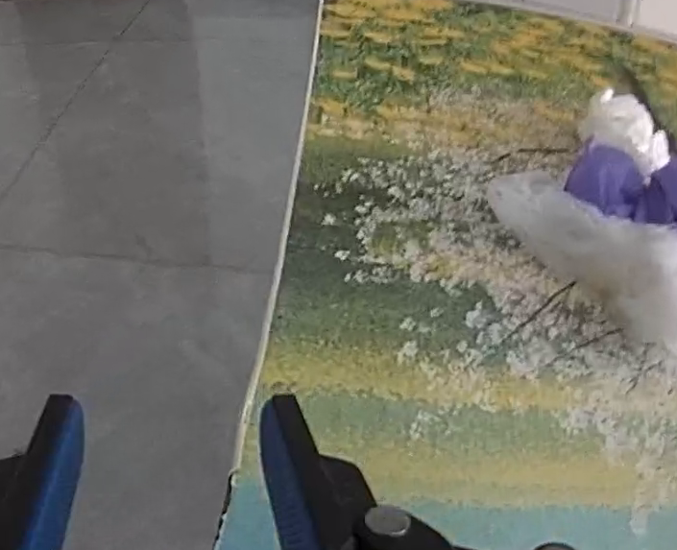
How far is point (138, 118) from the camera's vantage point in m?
1.077

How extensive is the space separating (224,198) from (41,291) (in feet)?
1.065

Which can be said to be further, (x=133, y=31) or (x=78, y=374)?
(x=133, y=31)

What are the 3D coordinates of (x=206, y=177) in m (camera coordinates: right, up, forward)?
(-0.217, 0.164, 0.959)

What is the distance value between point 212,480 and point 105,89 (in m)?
0.913

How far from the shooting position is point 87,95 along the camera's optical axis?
3.721 feet

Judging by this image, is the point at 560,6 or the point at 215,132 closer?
the point at 215,132

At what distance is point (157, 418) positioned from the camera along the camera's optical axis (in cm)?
64.4

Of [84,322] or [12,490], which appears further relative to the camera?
[84,322]

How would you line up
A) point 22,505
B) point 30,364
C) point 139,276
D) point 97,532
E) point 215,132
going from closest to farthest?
point 22,505 < point 97,532 < point 30,364 < point 139,276 < point 215,132

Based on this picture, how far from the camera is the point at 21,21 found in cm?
144.2

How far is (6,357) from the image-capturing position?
0.672 metres

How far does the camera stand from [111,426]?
63.0 cm

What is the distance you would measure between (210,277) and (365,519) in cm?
74.8

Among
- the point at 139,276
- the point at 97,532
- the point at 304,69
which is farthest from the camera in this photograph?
the point at 304,69

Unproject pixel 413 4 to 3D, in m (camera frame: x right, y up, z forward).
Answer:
(0.061, 0.183, 0.378)

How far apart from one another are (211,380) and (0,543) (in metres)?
0.641

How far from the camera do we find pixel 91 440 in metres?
0.612

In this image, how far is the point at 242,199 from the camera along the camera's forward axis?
3.037 ft

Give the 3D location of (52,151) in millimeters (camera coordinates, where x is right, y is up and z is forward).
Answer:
(-524, 234, 987)

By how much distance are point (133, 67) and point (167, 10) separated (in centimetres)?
36.3

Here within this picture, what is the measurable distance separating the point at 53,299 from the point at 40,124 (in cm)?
50.3

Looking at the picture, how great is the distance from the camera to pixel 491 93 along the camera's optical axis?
29.9cm
